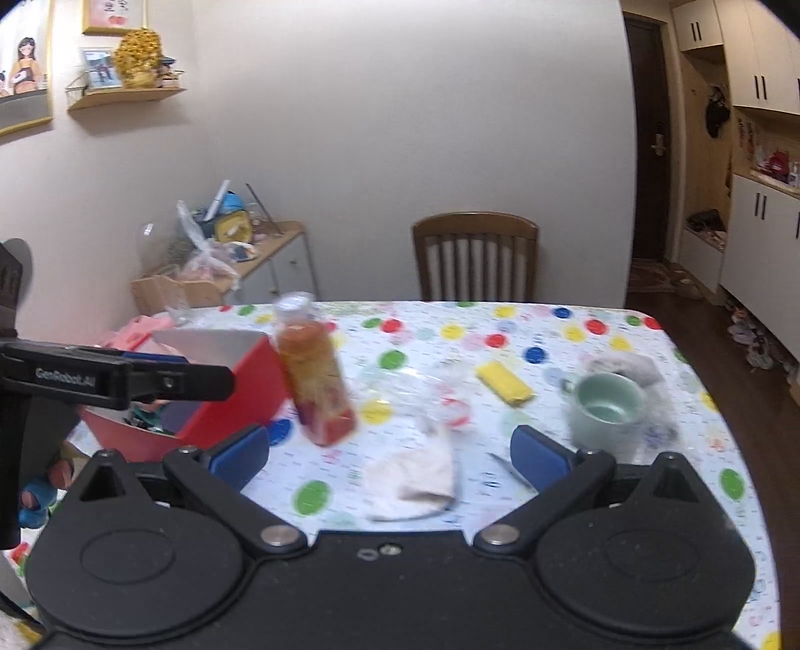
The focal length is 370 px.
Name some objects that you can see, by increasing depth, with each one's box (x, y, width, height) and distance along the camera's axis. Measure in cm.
- white cloth: [363, 422, 92, 98]; 36.7 cm
- white cloth: [586, 352, 102, 112]; 37.1 cm
- light green mug: [562, 372, 84, 88]; 39.3 cm
- red box: [81, 329, 208, 133]; 47.6 cm
- yellow sponge: [476, 361, 59, 45]; 48.1 cm
- clear plastic bag: [356, 359, 115, 70]; 51.4 cm
- clear plastic bag: [177, 201, 63, 89]; 95.8 cm
- white cabinet: [224, 260, 56, 44]; 109.0 cm
- white cabinet: [271, 236, 43, 58]; 129.9 cm
- brown wooden chair: [412, 212, 126, 90]; 134.6 cm
- white cabinet: [678, 230, 45, 64]; 199.0 cm
- dark brown door: [624, 16, 46, 244]; 212.1 cm

